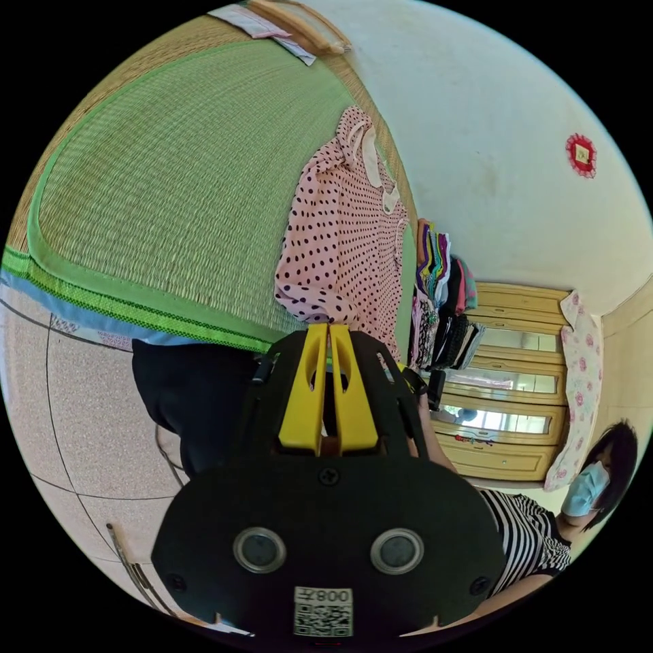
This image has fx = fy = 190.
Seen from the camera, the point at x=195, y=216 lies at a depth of 163 mm.
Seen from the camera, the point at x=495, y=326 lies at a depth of 1802 mm.
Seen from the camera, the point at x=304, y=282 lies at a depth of 322 mm.
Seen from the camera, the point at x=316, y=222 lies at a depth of 338 mm.
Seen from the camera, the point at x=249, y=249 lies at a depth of 236 mm.
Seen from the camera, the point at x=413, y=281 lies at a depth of 1323 mm.
